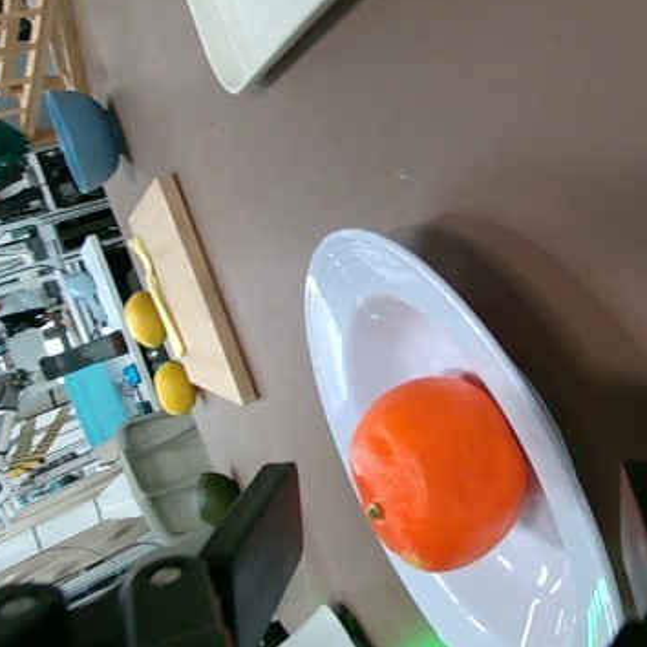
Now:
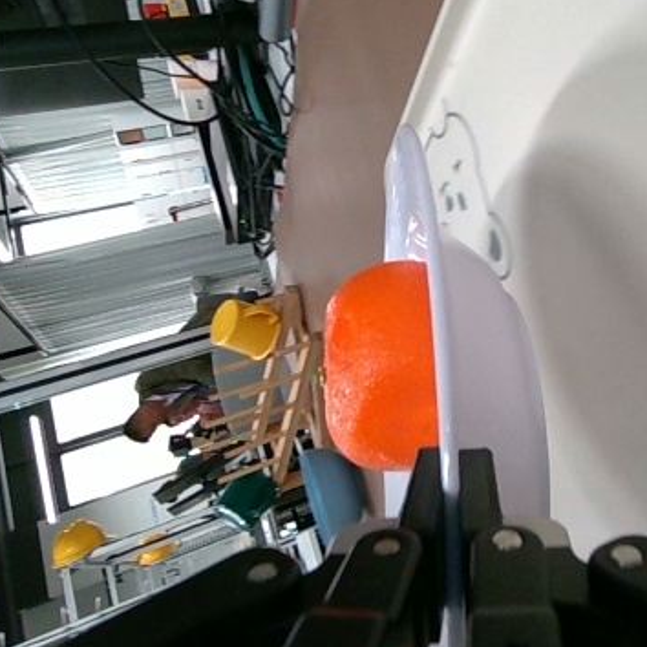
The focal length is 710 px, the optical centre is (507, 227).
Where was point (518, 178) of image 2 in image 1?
out of view
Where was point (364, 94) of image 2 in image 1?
out of view
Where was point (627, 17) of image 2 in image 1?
out of view
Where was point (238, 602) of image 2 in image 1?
on the gripper
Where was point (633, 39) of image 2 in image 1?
out of view
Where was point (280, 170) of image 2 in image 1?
out of view
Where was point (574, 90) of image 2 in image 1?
out of view
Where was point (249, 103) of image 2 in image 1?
out of view
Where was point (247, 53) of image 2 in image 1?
out of view
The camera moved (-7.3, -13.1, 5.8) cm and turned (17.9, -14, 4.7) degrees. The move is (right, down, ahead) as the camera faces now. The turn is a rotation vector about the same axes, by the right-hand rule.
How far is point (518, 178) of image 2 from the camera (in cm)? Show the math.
Same point in image 1: out of view, so can't triangulate
Depth by eye ≈ 31.6 cm
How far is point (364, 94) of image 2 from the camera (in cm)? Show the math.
Same point in image 1: out of view, so can't triangulate
Depth by eye ≈ 51.1 cm
